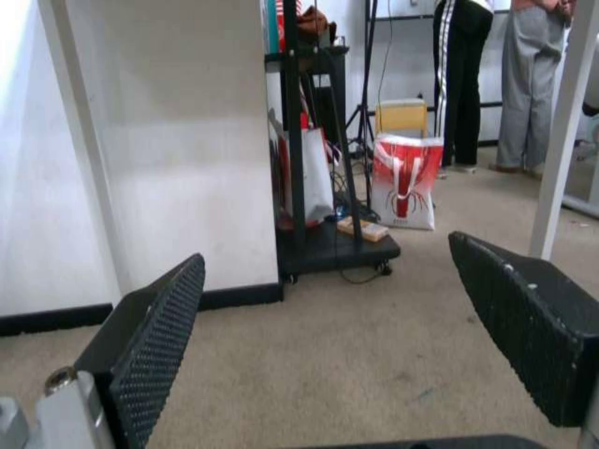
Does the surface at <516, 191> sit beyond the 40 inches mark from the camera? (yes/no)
yes

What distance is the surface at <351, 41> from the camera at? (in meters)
2.674 meters

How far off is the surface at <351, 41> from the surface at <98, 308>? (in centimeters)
249.8 centimeters

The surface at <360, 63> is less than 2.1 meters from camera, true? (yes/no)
no

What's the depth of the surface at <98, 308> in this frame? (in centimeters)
91.3 centimeters

